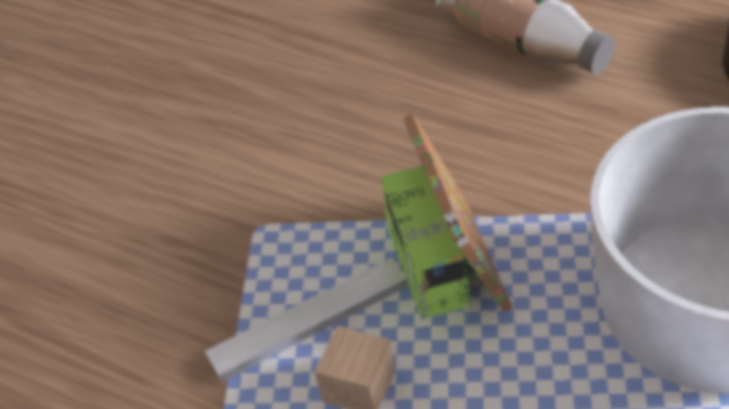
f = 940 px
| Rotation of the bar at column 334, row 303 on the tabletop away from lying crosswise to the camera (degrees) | 29 |
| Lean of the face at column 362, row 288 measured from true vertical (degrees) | 89 |
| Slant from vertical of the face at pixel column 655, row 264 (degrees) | 90 |
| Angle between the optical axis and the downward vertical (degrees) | 44 |
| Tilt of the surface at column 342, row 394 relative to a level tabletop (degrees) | 90 |
